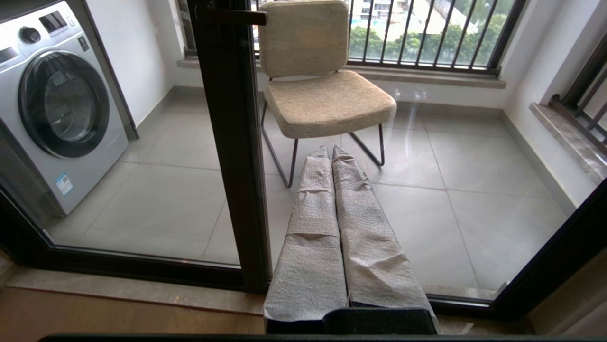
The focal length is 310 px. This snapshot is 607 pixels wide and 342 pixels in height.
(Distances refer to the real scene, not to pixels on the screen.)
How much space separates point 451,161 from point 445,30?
89.8cm

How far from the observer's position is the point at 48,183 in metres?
1.35

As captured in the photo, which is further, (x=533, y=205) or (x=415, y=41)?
(x=415, y=41)

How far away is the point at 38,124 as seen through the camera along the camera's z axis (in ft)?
3.94

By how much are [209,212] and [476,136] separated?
68.54 inches

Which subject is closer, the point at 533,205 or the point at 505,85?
the point at 533,205

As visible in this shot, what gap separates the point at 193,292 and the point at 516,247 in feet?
4.78

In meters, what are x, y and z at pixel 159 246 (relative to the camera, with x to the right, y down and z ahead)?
(-0.689, 0.293, 1.447)

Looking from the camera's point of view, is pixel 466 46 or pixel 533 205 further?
pixel 466 46

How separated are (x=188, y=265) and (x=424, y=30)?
2003 millimetres

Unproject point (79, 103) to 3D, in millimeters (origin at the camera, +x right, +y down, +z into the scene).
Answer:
(-1093, -386, 1474)

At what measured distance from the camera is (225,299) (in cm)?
123.2

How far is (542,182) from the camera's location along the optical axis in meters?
1.74

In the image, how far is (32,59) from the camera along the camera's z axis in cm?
113.0

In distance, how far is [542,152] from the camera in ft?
5.86

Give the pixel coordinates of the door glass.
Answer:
(474, 189)

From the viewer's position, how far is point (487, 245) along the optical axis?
4.797ft

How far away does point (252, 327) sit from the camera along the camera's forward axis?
115.8 cm
